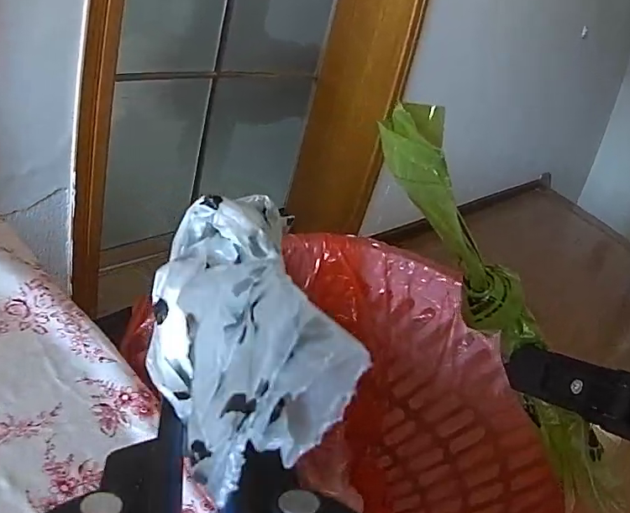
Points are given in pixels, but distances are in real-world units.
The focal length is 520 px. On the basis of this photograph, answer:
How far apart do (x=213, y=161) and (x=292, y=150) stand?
1.122 feet

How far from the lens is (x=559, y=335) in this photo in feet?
6.587

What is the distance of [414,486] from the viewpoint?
1.430 ft

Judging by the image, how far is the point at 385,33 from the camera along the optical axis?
1.449 metres

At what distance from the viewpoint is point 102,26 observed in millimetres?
723

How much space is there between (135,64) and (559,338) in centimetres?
187.3

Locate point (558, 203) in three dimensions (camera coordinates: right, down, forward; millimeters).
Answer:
(1978, -425, 3817)

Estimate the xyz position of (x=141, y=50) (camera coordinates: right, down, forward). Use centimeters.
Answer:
(-40.4, -51.2, 114.7)

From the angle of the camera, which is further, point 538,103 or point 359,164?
point 538,103

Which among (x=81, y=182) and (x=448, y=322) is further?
(x=81, y=182)

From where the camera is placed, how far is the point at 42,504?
0.556 feet

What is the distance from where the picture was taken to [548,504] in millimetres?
279

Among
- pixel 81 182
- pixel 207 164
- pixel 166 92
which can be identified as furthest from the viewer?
pixel 207 164

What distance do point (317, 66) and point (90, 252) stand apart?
103.1 cm

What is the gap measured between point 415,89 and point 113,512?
1.686 m

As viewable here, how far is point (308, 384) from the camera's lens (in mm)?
95

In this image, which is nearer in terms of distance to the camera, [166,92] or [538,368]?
[538,368]

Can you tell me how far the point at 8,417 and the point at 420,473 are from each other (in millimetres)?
357

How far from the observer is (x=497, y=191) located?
2853 millimetres

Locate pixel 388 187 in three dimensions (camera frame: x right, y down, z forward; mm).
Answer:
(261, -237, 1790)

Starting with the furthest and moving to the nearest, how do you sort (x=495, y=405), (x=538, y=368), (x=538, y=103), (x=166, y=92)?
(x=538, y=103), (x=166, y=92), (x=495, y=405), (x=538, y=368)

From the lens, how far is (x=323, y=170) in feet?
5.673

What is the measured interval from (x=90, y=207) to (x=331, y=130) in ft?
3.159
